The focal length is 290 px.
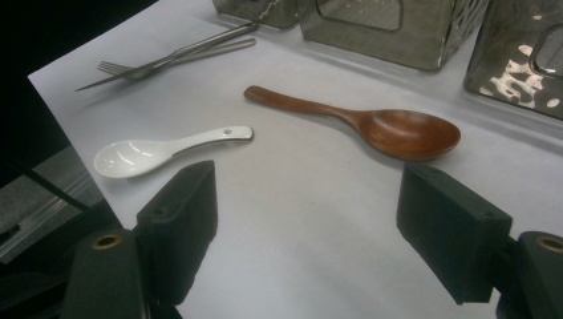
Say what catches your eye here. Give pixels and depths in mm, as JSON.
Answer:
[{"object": "wooden spoon", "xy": [372, 122], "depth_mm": 205}, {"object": "white ceramic spoon", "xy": [160, 150], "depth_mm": 250}]

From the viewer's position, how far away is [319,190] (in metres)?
0.199

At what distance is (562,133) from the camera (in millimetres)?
181

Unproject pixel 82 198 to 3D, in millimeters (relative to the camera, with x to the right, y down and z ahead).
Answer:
(-853, 168, 1234)

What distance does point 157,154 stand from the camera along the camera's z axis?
24.8cm

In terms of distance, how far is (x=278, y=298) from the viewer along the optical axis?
0.164 meters

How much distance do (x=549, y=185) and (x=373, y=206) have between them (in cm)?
9.8

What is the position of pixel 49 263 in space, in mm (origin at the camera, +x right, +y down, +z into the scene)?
(-271, 122, 335)

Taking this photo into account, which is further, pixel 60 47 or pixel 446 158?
pixel 60 47

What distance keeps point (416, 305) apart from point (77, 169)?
1579mm

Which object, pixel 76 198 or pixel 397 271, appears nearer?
pixel 397 271

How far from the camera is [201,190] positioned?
8.5cm

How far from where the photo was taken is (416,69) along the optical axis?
24.7cm

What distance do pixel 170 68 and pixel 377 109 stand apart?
253 mm

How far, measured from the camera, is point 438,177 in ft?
0.281

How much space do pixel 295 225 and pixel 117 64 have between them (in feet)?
1.140

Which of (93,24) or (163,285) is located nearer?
(163,285)

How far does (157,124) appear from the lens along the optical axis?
0.289 meters
